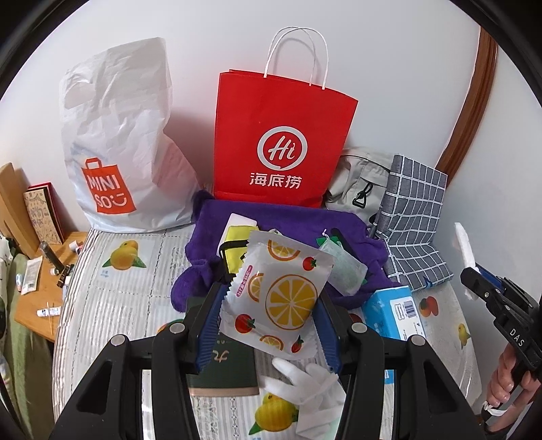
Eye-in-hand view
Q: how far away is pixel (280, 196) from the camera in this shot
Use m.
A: around 0.405m
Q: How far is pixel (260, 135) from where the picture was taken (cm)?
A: around 30.6cm
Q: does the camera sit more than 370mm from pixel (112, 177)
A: no
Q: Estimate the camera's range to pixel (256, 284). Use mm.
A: around 105mm
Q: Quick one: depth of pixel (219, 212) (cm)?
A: around 38.4cm
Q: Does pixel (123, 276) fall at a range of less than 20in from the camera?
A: yes
